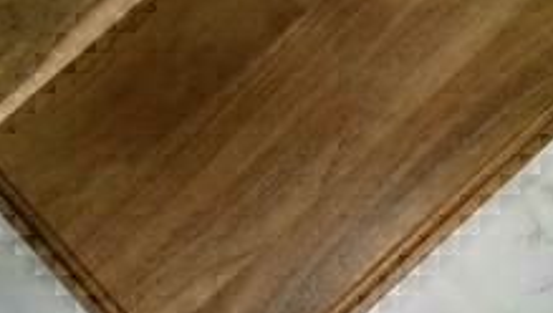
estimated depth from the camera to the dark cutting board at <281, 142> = 448 millimeters
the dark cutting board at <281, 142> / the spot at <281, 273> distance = 75 millimeters
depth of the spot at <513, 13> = 454 millimeters
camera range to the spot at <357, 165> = 446 millimeters
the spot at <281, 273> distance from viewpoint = 440 millimeters
